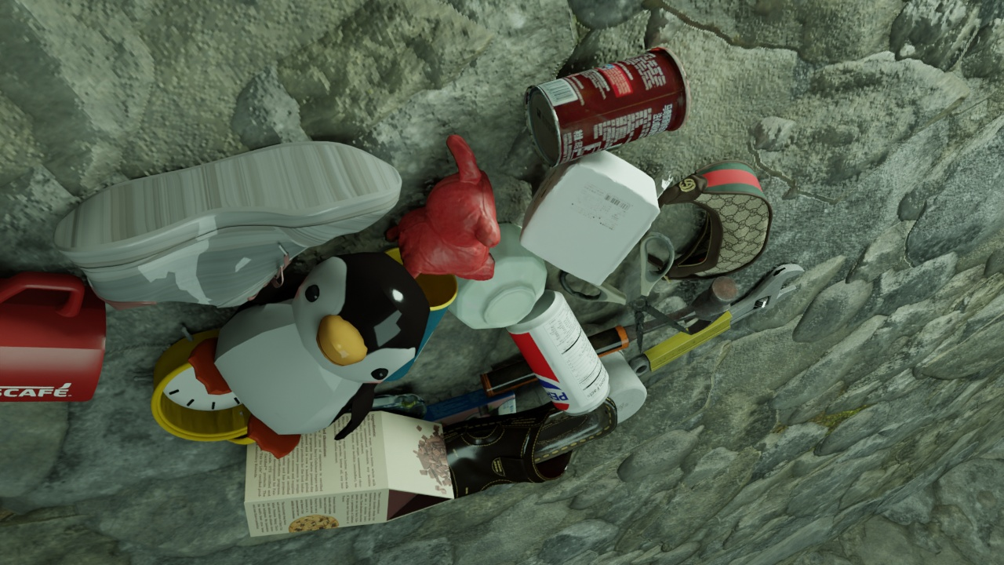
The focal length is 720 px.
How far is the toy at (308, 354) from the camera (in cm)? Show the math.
Endpoints: (247, 436), (421, 288)
True span ≈ 18.8 cm
Span in pixels = sqrt((421 - 247)^2 + (436 - 288)^2) = 228 px
Distance from the camera = focal length * true span / span in pixels = 720 * 18.8 / 228 = 59.4 cm
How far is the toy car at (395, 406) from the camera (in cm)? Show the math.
Endpoints: (374, 398), (427, 407)
True span ≈ 6.0 cm
Span in pixels = sqrt((427 - 374)^2 + (407 - 398)^2) = 54 px
Distance from the camera = focal length * true span / span in pixels = 720 * 6.0 / 54 = 80.0 cm
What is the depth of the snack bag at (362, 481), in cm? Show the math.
Endpoints: (244, 493), (447, 457)
True span ≈ 21.9 cm
Span in pixels = sqrt((447 - 244)^2 + (493 - 457)^2) = 206 px
Distance from the camera = focal length * true span / span in pixels = 720 * 21.9 / 206 = 76.5 cm
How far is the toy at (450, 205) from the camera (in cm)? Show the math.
Endpoints: (457, 134), (458, 277)
True span ≈ 12.0 cm
Span in pixels = sqrt((458 - 457)^2 + (277 - 134)^2) = 143 px
Distance from the camera = focal length * true span / span in pixels = 720 * 12.0 / 143 = 60.4 cm
